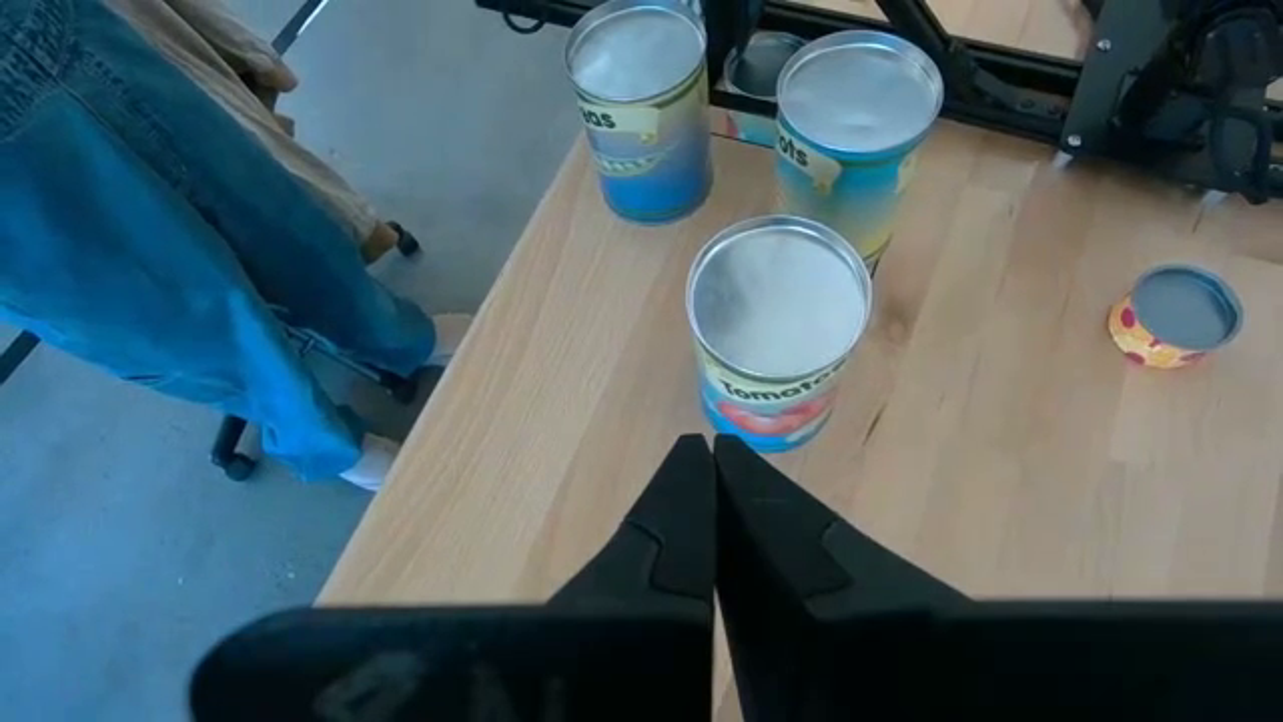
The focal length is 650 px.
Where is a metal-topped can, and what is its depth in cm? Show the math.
Position in the image: (776, 283)
Edge pixels: (686, 295), (846, 360)
Span in the image = sqrt((846 - 686)^2 + (360 - 295)^2) = 173 px
Actual span: about 6.2 cm
Depth = focal length * actual span / span in the image = 650 * 6.2 / 173 = 23.3 cm
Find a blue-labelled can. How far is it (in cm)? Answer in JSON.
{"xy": [634, 49], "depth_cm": 28.5}
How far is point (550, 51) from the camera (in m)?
1.751
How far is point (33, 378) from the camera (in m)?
1.578
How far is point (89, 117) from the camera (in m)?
0.618
